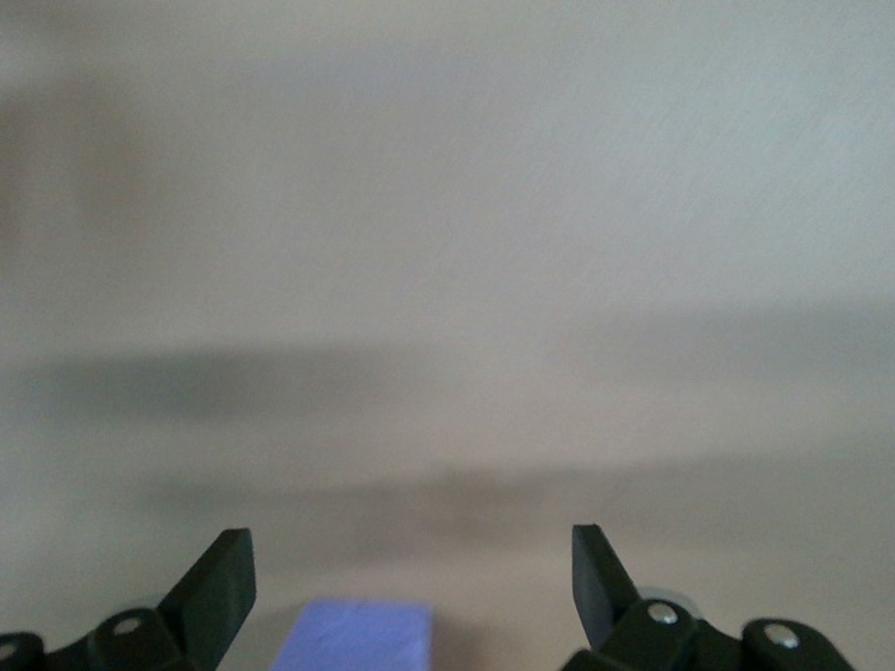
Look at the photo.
Which direction, left or right, aligns the end effector with the purple block at column 357, row 635? left
tcp to the purple block at column 357, row 635 along the approach axis, how far
Use inches. 2.8
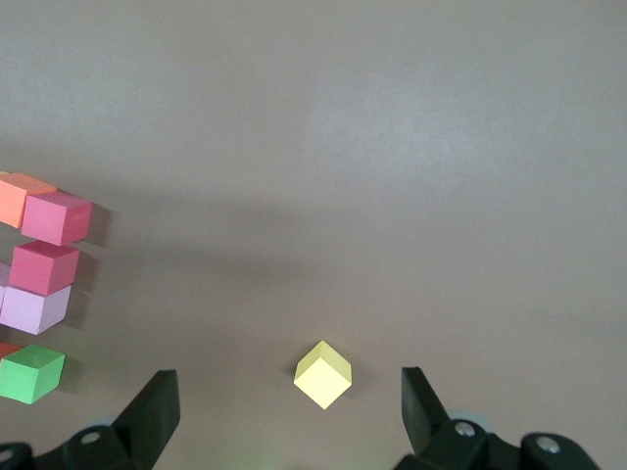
Which direction, left or right, aligns the end effector with the loose yellow block? right
tcp to the loose yellow block along the approach axis, how far
Use inches. 14.7
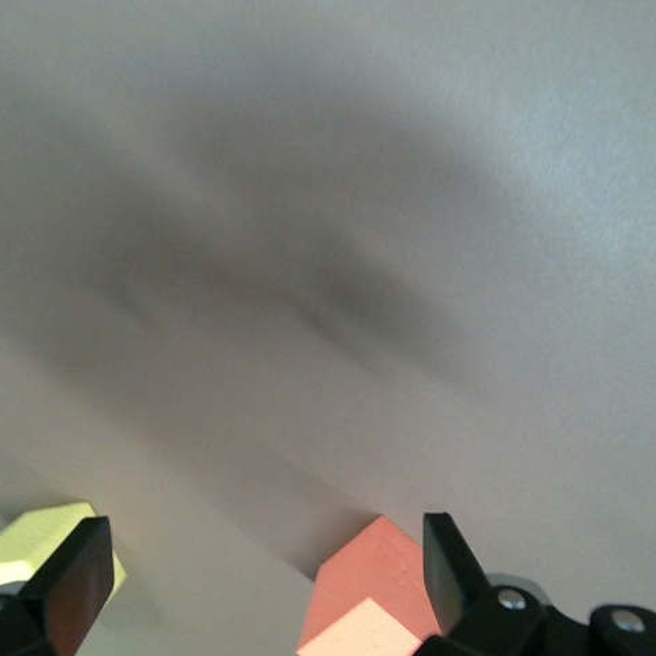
Which direction, left or right, aligns the end effector with the loose orange block at column 390, row 589? right
tcp to the loose orange block at column 390, row 589 along the approach axis, how far
Use inches. 3.6
